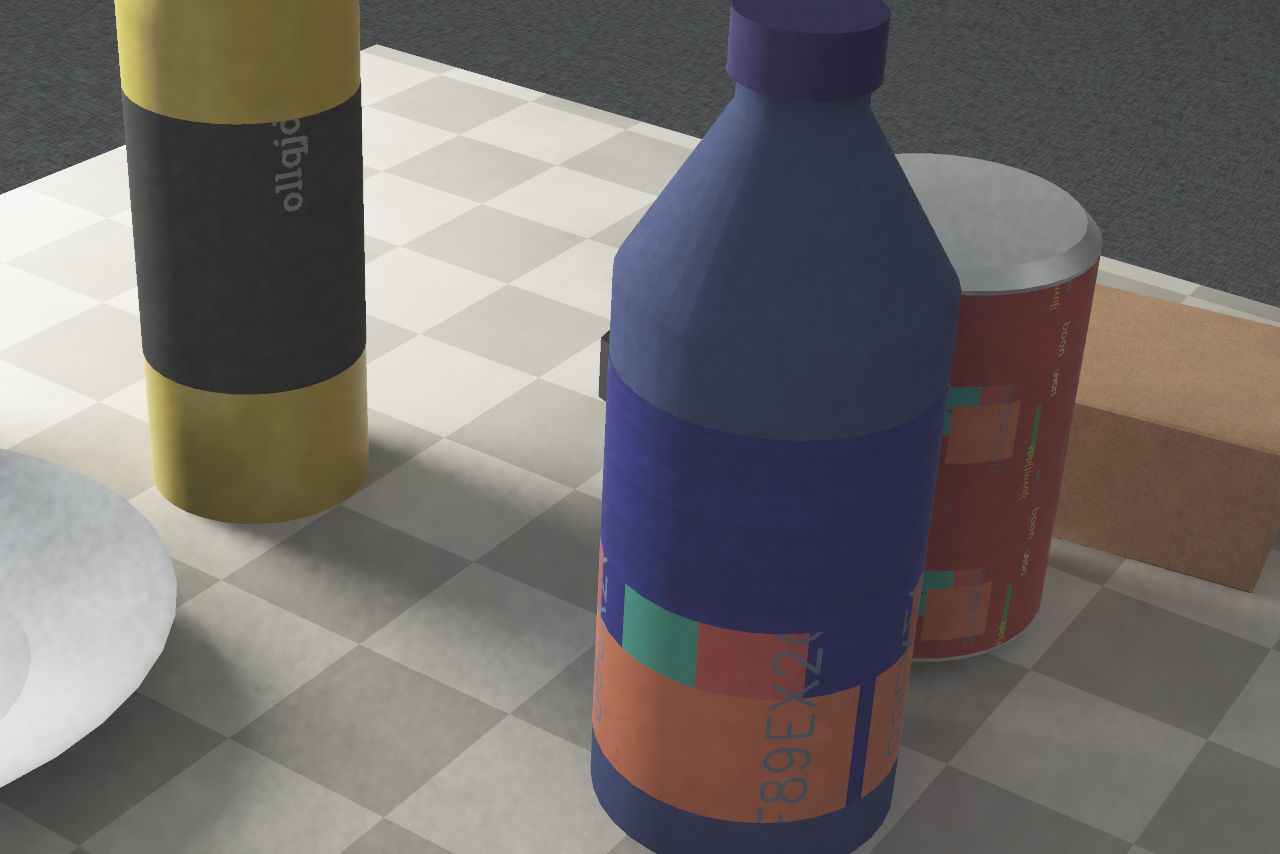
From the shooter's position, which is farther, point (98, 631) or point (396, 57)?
point (396, 57)

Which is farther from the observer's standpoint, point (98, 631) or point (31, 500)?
point (31, 500)

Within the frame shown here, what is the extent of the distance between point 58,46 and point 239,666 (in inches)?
101.19

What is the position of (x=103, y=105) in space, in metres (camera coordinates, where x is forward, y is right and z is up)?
(2.729, -0.699, 0.419)

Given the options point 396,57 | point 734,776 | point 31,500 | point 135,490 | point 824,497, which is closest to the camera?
point 824,497

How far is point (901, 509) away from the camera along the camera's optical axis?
0.419m

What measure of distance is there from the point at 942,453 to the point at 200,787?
18.6 centimetres

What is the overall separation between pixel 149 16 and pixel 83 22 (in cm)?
263.3

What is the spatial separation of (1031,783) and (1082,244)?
4.93 inches

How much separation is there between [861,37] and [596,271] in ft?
1.093

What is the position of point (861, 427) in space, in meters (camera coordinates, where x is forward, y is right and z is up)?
(0.401, 0.042, 0.000)

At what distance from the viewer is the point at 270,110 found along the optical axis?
0.509m

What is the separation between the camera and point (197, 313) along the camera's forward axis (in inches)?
21.06

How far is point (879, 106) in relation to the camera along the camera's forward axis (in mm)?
2857

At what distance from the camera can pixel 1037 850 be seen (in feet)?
1.527

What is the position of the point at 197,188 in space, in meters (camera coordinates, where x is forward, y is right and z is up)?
(0.517, -0.109, 0.059)

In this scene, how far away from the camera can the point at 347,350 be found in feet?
1.829

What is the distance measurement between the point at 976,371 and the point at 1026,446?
0.028m

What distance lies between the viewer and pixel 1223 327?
598 mm

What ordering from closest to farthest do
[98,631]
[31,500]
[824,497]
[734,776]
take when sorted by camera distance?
[824,497] < [734,776] < [98,631] < [31,500]

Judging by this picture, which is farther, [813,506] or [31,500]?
[31,500]

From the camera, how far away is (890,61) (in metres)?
3.015

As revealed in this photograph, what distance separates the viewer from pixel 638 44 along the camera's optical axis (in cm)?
302.7
